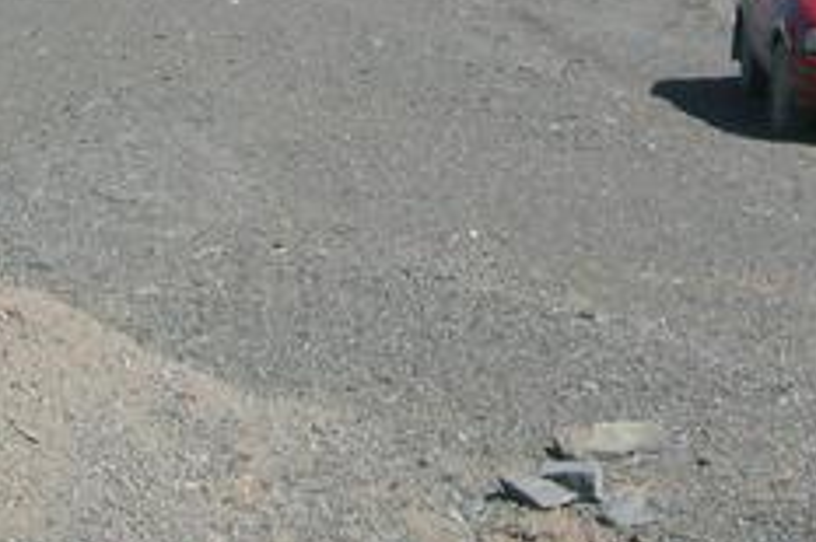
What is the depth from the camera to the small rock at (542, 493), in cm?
627.3
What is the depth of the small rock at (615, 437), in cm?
685.2
